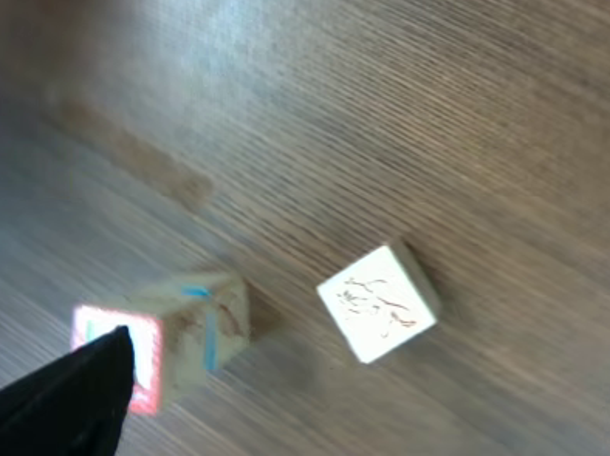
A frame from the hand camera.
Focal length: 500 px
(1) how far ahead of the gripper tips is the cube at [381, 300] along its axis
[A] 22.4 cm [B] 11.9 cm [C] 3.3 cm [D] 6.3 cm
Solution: [D]
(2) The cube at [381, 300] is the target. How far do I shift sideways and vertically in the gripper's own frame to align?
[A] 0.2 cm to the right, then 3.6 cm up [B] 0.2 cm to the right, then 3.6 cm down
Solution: [B]
